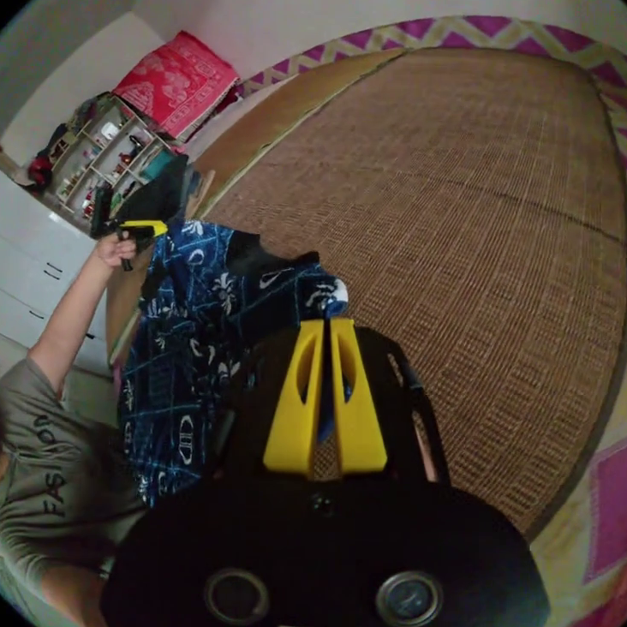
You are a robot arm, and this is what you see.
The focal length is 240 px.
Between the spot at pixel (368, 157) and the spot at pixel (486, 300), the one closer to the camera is the spot at pixel (486, 300).
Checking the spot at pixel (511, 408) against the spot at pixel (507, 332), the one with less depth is the spot at pixel (511, 408).
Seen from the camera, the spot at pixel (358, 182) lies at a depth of 44.5 cm.
